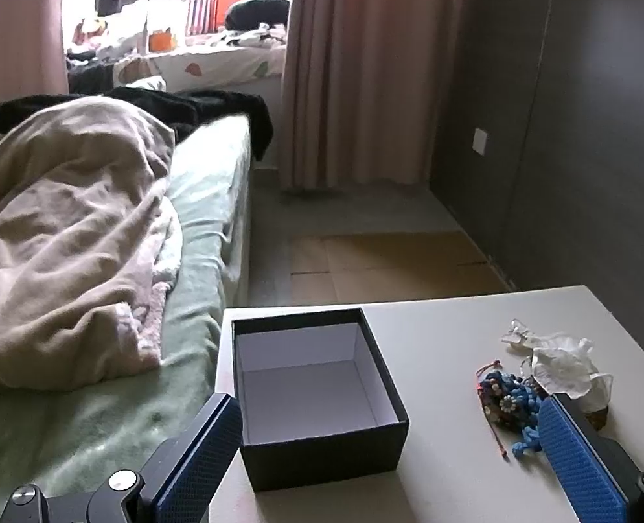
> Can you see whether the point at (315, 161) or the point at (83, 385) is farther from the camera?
The point at (315, 161)
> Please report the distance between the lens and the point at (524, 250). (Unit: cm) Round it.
About 111 cm
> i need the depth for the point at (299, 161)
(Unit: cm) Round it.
About 164 cm
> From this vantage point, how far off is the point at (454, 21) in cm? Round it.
About 139 cm
